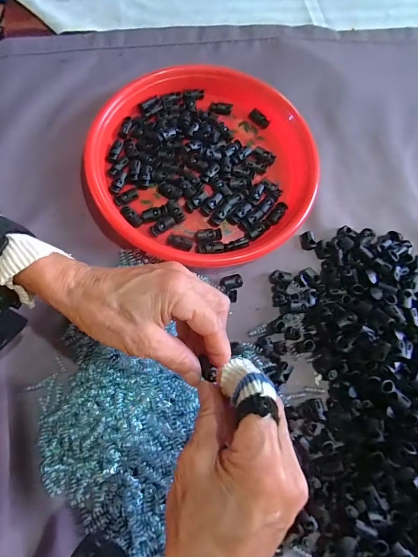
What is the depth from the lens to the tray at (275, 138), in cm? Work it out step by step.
Opposite edges: (81, 169), (320, 169)
Actual span across the view ≈ 27.9 cm
Span in the image = 320 − 81 = 239 px
Focal length ≈ 350 px
Depth = focal length × actual span ÷ span in the image = 350 × 27.9 ÷ 239 = 40.9 cm
